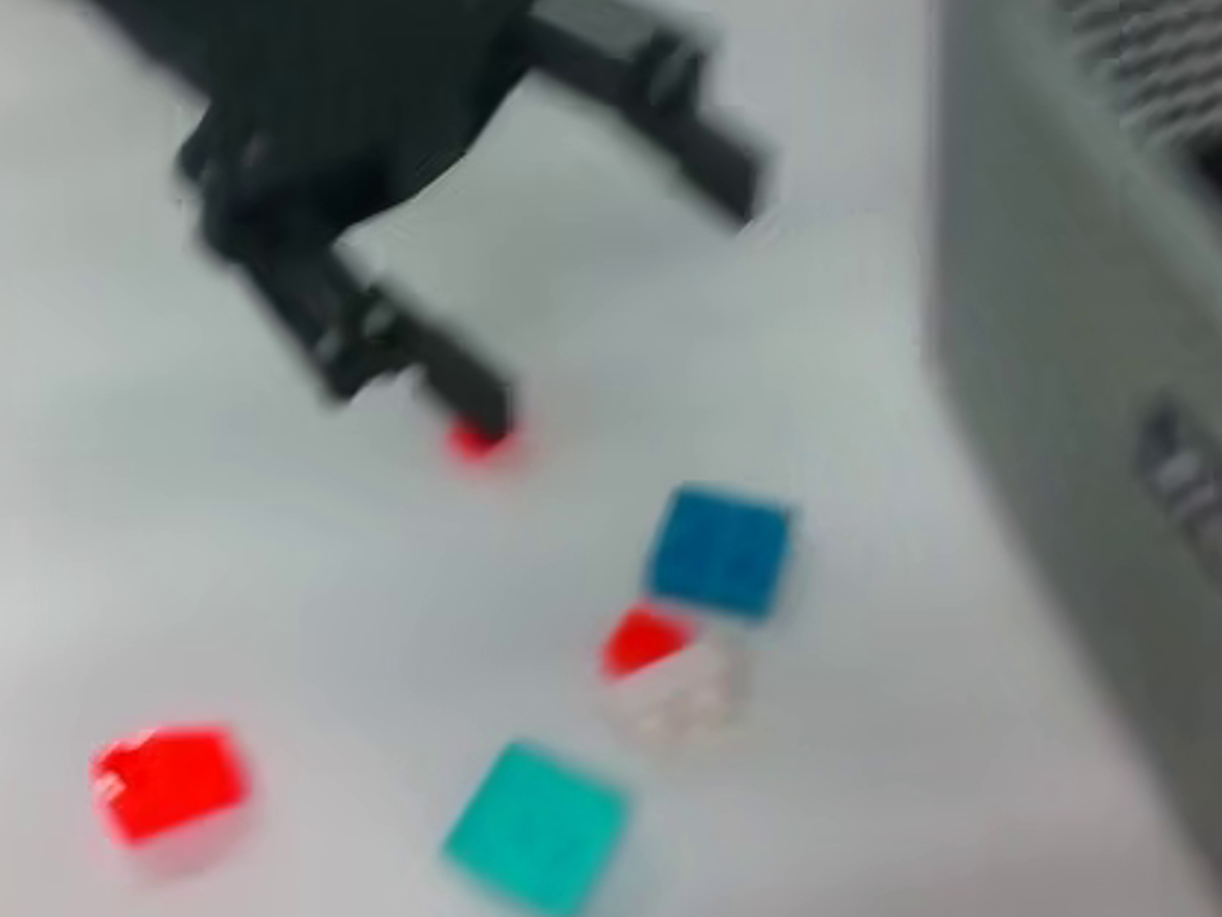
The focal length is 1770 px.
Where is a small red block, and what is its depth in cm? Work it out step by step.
Location: (156, 780)
Opposite edges: (103, 802), (236, 750)
Size in the image = sqrt((236 - 103)^2 + (802 - 750)^2) = 143 px
Actual size ≈ 3.4 cm
Distance from the camera = focal length * actual size / size in the image = 1770 * 3.4 / 143 = 42.1 cm
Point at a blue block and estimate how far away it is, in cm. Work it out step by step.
Location: (716, 558)
Opposite edges: (661, 537), (781, 566)
Size in the image = sqrt((781 - 661)^2 + (566 - 537)^2) = 123 px
Actual size ≈ 3.0 cm
Distance from the camera = focal length * actual size / size in the image = 1770 * 3.0 / 123 = 43.2 cm
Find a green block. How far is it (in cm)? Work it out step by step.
Location: (540, 824)
Opposite edges: (474, 795), (606, 866)
Size in the image = sqrt((606 - 474)^2 + (866 - 795)^2) = 150 px
Actual size ≈ 3.4 cm
Distance from the camera = focal length * actual size / size in the image = 1770 * 3.4 / 150 = 40.1 cm
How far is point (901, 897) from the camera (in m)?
0.382
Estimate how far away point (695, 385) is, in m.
0.492
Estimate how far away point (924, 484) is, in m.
0.456
